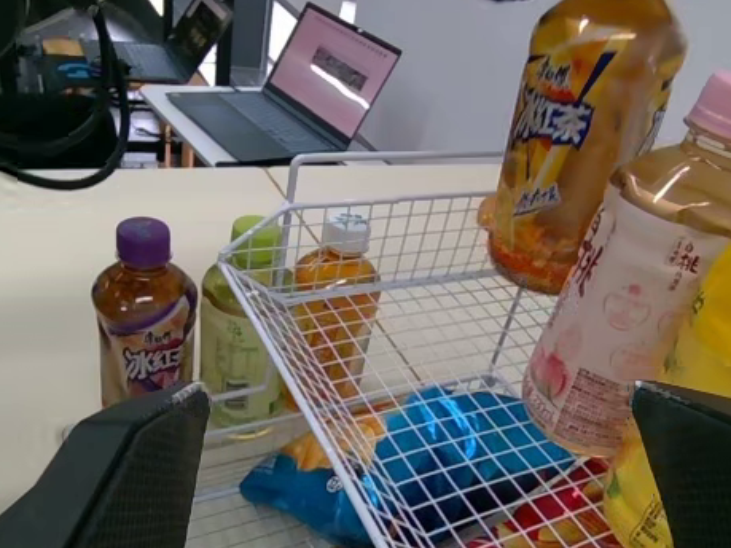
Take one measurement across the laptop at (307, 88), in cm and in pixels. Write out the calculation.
Physical span ~ 37.3 cm
Endpoints: (222, 144), (381, 40)
Apparent span = sqrt((381 - 222)**2 + (144 - 40)**2) = 190 px
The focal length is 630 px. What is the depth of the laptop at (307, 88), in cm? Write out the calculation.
Distance from the camera = focal length * physical span / apparent span = 630 * 37.3 / 190 = 123.7 cm
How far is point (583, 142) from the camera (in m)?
0.265
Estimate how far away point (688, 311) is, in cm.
21.2
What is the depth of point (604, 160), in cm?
26.7
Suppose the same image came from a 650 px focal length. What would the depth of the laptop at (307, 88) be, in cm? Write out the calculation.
Distance from the camera = focal length * physical span / apparent span = 650 * 37.3 / 190 = 127.6 cm
